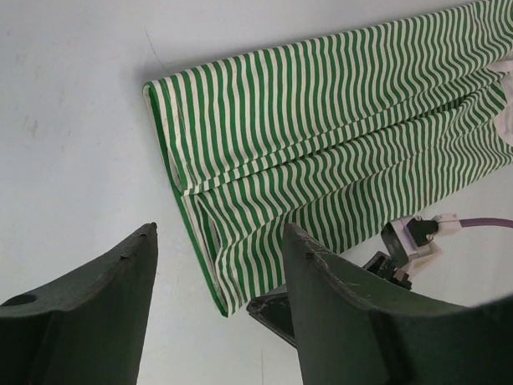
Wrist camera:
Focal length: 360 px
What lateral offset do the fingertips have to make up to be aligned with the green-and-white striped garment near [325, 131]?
right: 10.0 centimeters
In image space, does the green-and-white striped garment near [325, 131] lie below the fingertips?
no
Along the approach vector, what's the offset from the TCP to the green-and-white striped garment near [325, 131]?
about 17.8 centimeters
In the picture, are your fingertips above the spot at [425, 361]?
yes
